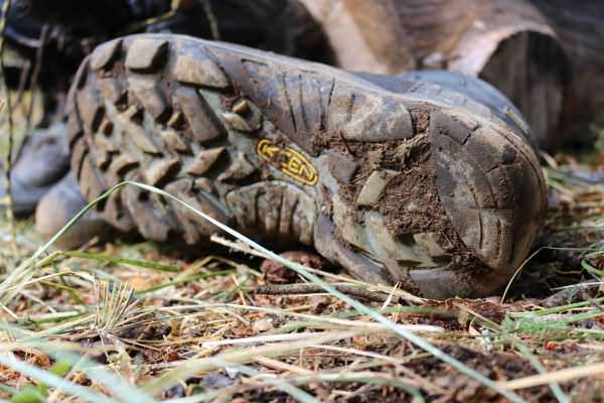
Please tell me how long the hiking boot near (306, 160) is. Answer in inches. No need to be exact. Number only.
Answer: 11
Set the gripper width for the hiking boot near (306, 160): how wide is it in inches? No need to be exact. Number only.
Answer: 4
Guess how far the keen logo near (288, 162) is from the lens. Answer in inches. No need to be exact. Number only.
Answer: 22
